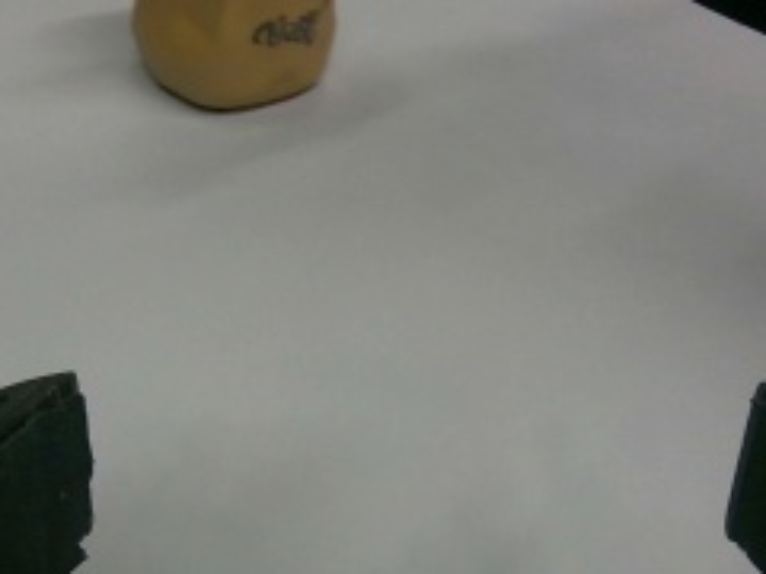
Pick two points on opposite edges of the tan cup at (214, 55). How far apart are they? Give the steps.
Actual size: about 7.8 cm
Edge pixels: (142, 55), (330, 55)
Size in pixels = 330 - 142 = 188 px
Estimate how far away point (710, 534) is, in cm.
19.0
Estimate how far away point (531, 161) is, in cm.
30.1
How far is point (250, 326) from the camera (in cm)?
20.8
